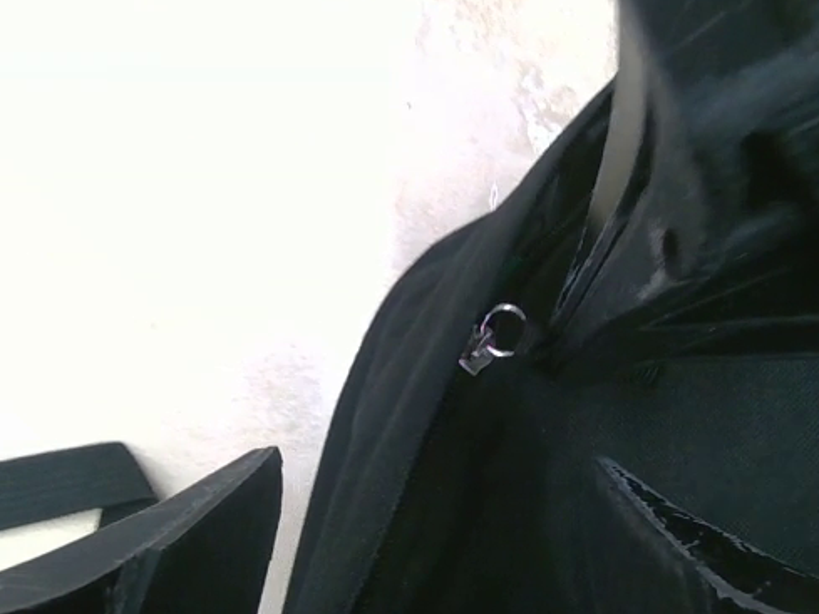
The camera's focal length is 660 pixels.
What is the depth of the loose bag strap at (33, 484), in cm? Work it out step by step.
Physical size: about 2.3 cm
Endpoints: (30, 457), (38, 521)
Size in pixels = sqrt((38 - 30)^2 + (521 - 457)^2) = 64 px
Depth = focal length * physical size / size in pixels = 660 * 2.3 / 64 = 23.7 cm
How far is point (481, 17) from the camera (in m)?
0.283
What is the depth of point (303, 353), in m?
0.248
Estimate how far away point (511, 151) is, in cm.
27.2
